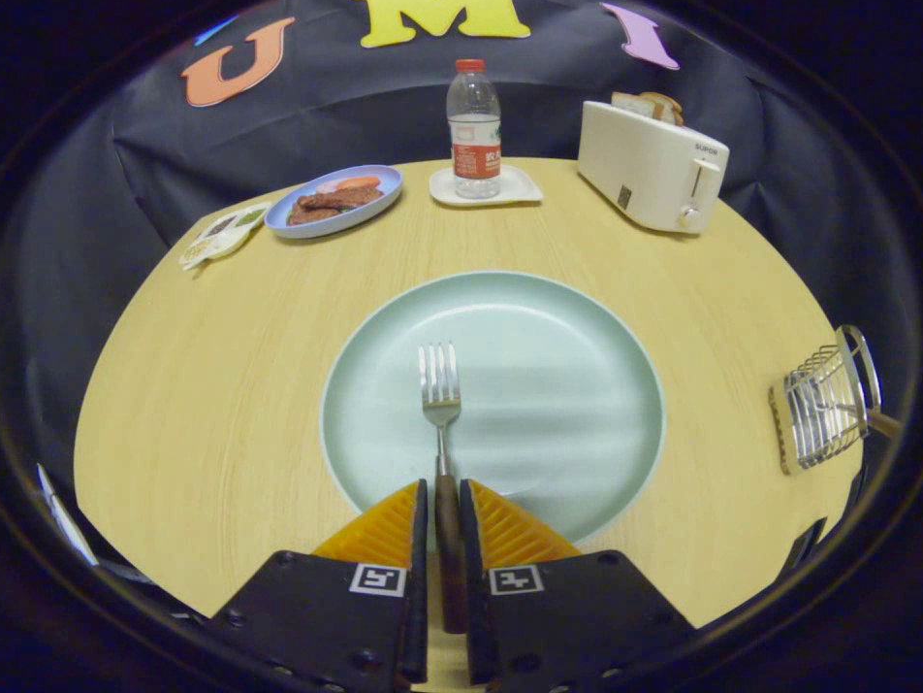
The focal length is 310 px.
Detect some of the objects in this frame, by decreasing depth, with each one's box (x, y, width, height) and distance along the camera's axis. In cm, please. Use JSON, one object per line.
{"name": "blue plate", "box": [265, 165, 137, 74], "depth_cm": 40.0}
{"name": "brown meat", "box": [298, 186, 85, 23], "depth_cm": 35.3}
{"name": "light green plate", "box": [320, 272, 345, 270], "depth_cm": 18.5}

